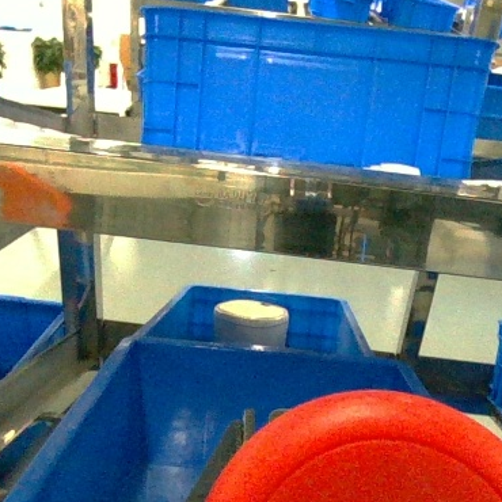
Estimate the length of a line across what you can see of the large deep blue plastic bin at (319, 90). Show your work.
True span ≈ 39.3 cm
Edges: (144, 72), (479, 108)
Span in the image = √((479 − 144)² + (108 − 72)²) = 337 px
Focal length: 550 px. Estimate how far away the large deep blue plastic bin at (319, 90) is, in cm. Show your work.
Distance from the camera = focal length × true span / span in the image = 550 × 39.3 / 337 = 64.1 cm
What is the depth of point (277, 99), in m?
0.642
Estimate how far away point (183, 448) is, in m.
0.717
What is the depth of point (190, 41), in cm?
62.7
